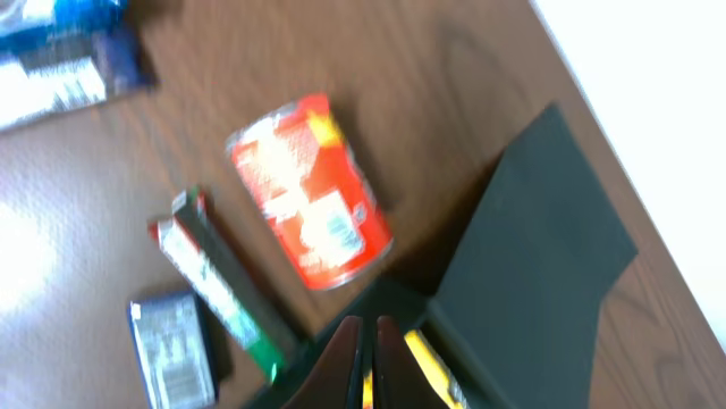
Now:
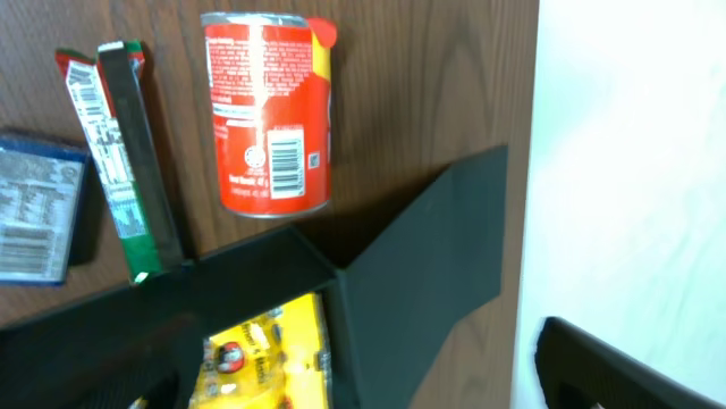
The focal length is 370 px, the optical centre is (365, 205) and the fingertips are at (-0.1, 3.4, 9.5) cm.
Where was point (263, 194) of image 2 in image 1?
[331, 264]
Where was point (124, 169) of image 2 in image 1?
[224, 292]
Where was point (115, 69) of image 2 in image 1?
[187, 217]
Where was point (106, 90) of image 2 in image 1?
[186, 234]
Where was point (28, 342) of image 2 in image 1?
out of view
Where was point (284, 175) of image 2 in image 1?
[340, 237]
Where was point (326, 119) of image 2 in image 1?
[353, 174]
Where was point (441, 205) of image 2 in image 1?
[512, 193]
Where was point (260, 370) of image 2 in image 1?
out of view
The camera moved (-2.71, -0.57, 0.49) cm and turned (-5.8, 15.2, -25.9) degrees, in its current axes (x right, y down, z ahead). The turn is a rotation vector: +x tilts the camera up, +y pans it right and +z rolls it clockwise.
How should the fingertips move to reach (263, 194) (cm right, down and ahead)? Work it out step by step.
In image 1: (331, 264)
Lens distortion: small
Without the rotation = (331, 264) rotated by (5.8, -15.2, 25.9) degrees = (215, 185)
Shift in x = 215 - 263 = -48 px
Pixels from centre = 215 - 365 = -150 px
Depth = (focal length * move right - pixels from centre * move ahead) / shift = (370 * (-2.71) - (-150) * 0.49) / (-48) = (-1002.7 - (-73.5)) / (-48) = -929.2 / (-48) = 19.4 cm
Right of the camera = (x - centre x) * depth / focal length = (263 - 365) * 19.4 / 370 = -5.3 cm
Down from the camera = (y - centre y) * depth / focal length = (194 - 205) * 19.4 / 370 = -0.6 cm
From the fingertips = (right, down, depth) - fingertips = (-5.3, -0.6, 19.4) - (-0.1, 3.4, 9.5) = (-5.2, -4.0, 9.9) cm
Would closing now pinch that exact spot? no
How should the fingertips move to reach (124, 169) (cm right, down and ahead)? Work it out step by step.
In image 1: (224, 292)
Lens distortion: small
Without the rotation = (224, 292) rotated by (5.8, -15.2, 25.9) degrees = (80, 161)
Shift in x = 80 - 124 = -44 px
Pixels from centre = 80 - 365 = -285 px
Depth = (focal length * move right - pixels from centre * move ahead) / shift = (370 * (-2.71) - (-285) * 0.49) / (-44) = (-1002.7 - (-139.65)) / (-44) = -863.05 / (-44) = 19.6 cm
Right of the camera ≈ -13.0 cm
Down from the camera ≈ -1.9 cm
From the fingertips = (right, down, depth) - fingertips = (-13.0, -1.9, 19.6) - (-0.1, 3.4, 9.5) = (-12.9, -5.3, 10.1) cm
Would closing now pinch that exact spot? no
